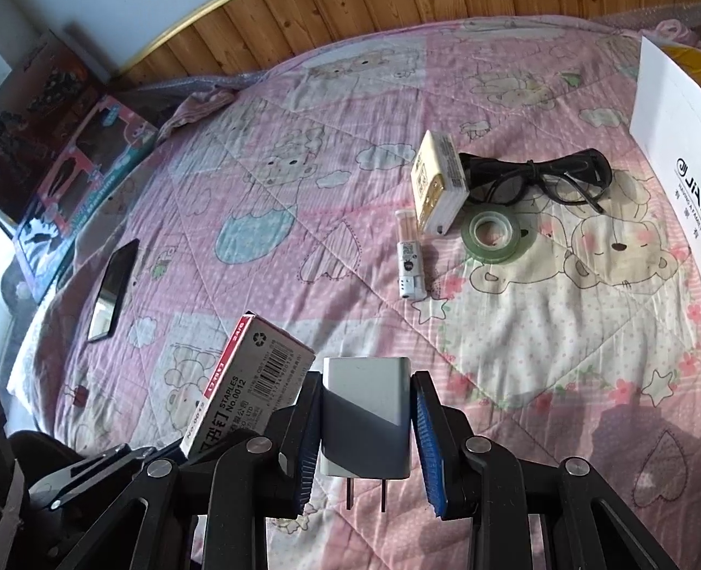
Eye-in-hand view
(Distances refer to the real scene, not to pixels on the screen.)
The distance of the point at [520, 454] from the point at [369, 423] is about 12.8 cm.
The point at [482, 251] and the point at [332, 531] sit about 22.6 cm from each other.
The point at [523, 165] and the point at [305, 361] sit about 23.8 cm from each other.
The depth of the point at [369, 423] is 10.3 cm.
